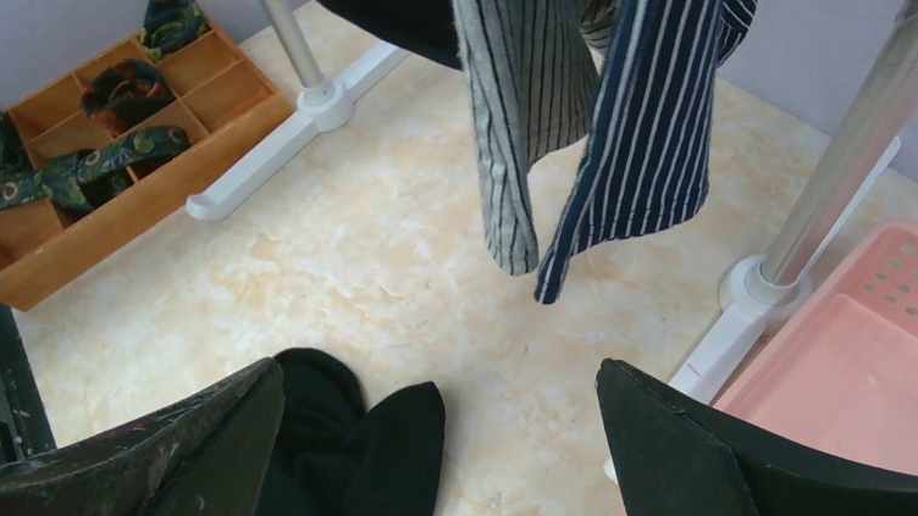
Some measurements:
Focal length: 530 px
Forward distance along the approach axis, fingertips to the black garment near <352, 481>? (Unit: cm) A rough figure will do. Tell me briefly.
Approx. 6 cm.
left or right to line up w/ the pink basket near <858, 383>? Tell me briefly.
Looks like right.
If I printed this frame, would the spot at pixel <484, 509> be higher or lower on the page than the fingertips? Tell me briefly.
In the frame, the spot at pixel <484, 509> appears lower than the fingertips.
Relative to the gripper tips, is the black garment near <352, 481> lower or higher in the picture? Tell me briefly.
The black garment near <352, 481> is lower in the picture.
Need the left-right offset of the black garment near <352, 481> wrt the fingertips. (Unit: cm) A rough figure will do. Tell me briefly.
7 cm left, approximately.
